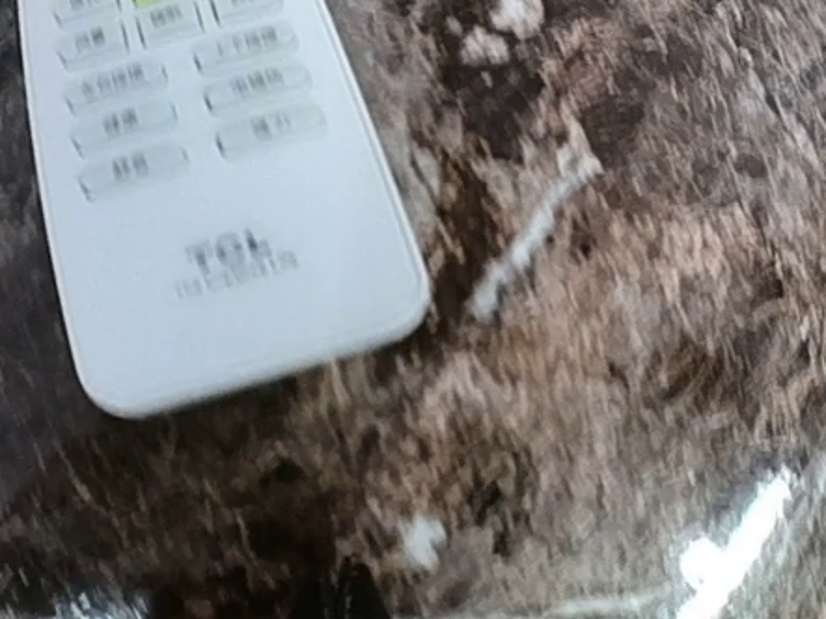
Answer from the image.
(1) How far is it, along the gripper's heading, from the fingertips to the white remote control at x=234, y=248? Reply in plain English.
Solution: The white remote control lies ahead of the gripper tips, along the gripper axis, by 2.4 centimetres.
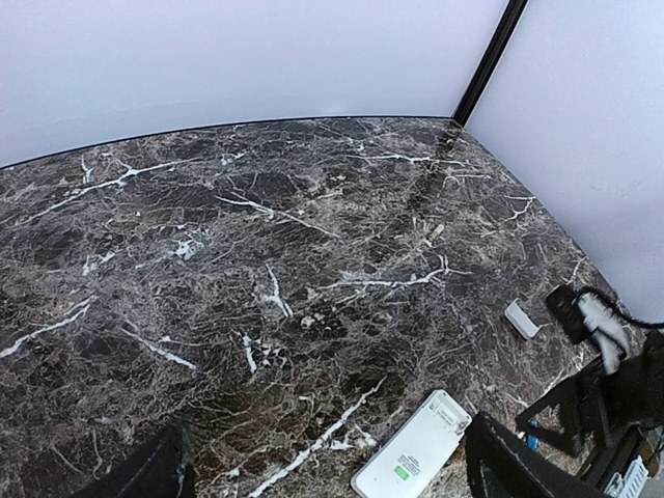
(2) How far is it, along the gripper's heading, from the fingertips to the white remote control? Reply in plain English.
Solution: The white remote control lies ahead of the gripper tips, along the gripper axis, by 10.8 centimetres.
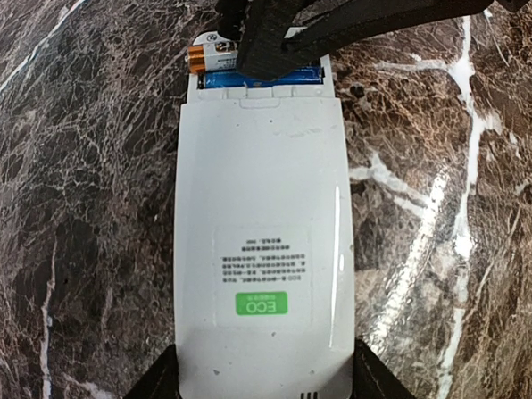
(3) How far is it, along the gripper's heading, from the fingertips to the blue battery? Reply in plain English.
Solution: The blue battery lies ahead of the gripper tips, along the gripper axis, by 4.7 centimetres.
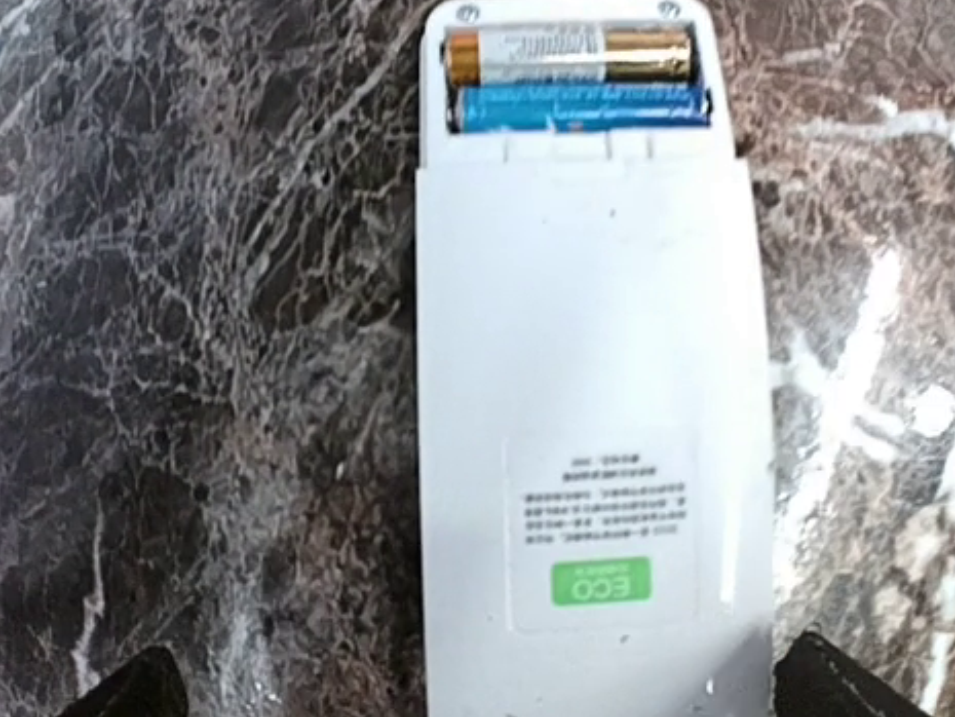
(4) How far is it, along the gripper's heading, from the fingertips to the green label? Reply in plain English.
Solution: The green label lies ahead of the gripper tips, along the gripper axis, by 1.1 centimetres.
